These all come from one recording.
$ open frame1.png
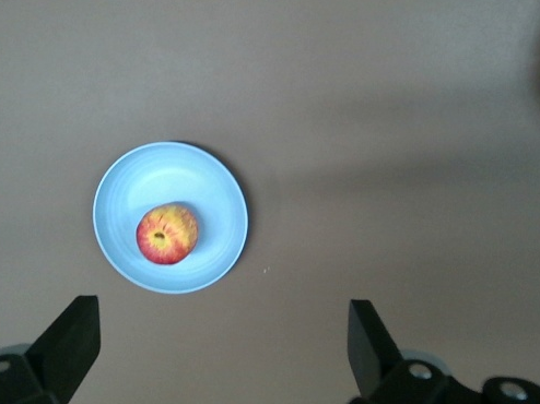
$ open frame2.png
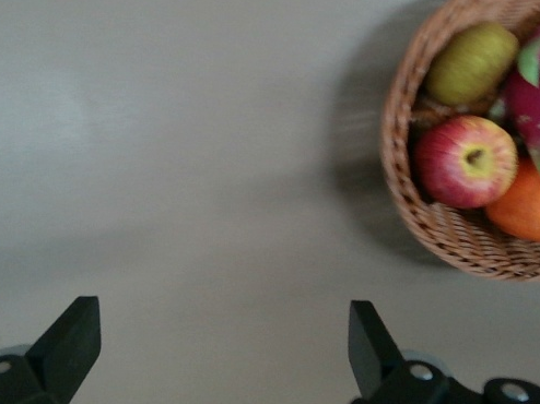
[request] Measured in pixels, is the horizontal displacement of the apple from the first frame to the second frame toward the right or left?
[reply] right
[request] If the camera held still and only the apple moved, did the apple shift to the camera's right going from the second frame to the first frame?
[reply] no
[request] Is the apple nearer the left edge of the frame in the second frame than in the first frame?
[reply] no
